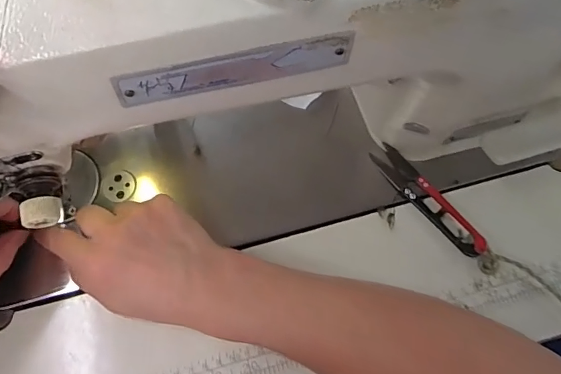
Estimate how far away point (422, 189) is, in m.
0.36
